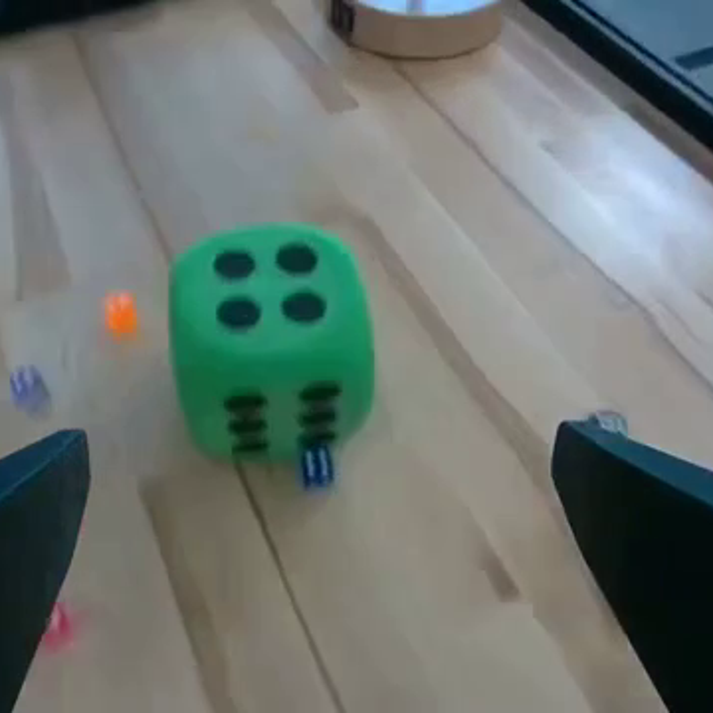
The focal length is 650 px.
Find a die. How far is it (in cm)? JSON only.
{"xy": [270, 367], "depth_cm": 23.7}
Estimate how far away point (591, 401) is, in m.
0.312
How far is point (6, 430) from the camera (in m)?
0.311
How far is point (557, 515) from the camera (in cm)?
28.0
